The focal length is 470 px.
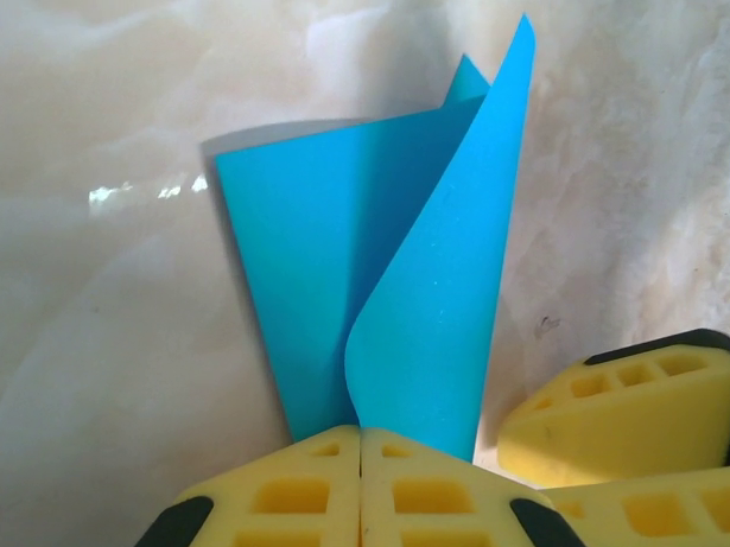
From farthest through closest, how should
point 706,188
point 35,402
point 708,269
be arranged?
point 708,269 → point 706,188 → point 35,402

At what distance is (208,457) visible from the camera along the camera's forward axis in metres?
0.08

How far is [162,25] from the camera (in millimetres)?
66

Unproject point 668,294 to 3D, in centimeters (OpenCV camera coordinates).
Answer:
(13.9, 1.0, 21.4)

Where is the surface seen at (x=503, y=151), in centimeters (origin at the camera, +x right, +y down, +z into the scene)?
(3.2, -2.8, 10.7)

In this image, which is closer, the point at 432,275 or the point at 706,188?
the point at 432,275

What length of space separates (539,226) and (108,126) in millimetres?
113

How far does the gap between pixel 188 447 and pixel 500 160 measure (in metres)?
0.09

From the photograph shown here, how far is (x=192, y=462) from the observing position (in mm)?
79

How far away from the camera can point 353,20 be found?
8.7 cm

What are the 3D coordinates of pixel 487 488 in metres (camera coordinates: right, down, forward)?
(0.017, 0.031, 0.066)

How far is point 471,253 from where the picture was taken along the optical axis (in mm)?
105

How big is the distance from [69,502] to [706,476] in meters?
0.10

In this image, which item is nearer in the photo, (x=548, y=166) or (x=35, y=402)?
(x=35, y=402)

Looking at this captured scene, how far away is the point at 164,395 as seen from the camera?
7.4 centimetres

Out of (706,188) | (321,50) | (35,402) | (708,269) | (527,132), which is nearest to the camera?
(35,402)

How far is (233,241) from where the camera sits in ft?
0.26

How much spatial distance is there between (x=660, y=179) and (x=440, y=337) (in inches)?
5.63

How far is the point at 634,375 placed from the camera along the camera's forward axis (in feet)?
0.38

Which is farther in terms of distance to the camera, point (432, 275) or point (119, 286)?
point (432, 275)

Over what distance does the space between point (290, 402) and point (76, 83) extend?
6.1cm

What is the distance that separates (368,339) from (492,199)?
43 millimetres

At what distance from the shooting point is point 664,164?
18.9cm
